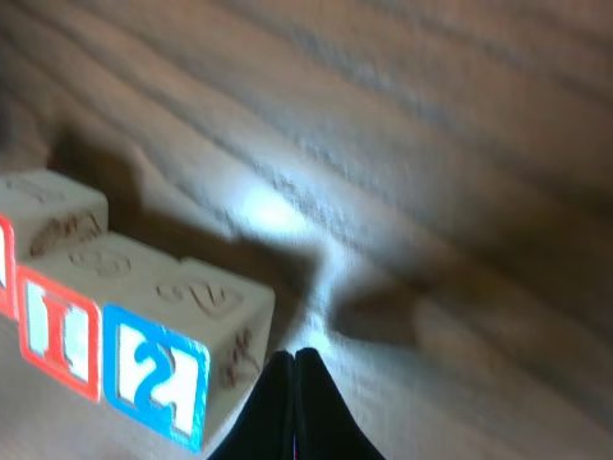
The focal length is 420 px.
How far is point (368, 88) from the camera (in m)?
0.086
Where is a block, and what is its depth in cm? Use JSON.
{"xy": [21, 215], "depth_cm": 10.3}
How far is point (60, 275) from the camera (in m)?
0.100
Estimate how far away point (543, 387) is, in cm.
8.7
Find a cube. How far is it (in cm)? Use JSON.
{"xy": [86, 275], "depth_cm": 10.1}
